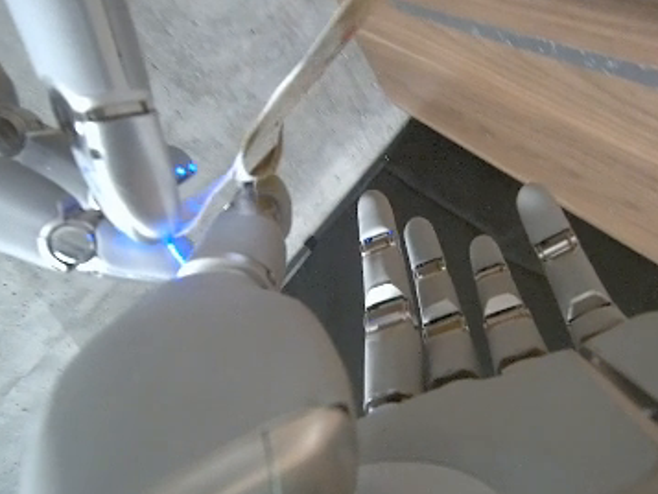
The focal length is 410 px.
- point (x=410, y=157) depth (from camera): 84.3 cm.
- far object point (x=67, y=113) vs point (x=581, y=194): Point (x=581, y=194).
- point (x=319, y=214) to point (x=498, y=113) depth separation: 37.7 cm.
- camera depth of point (x=491, y=83): 51.6 cm.
- point (x=553, y=168) range from camera: 52.1 cm.
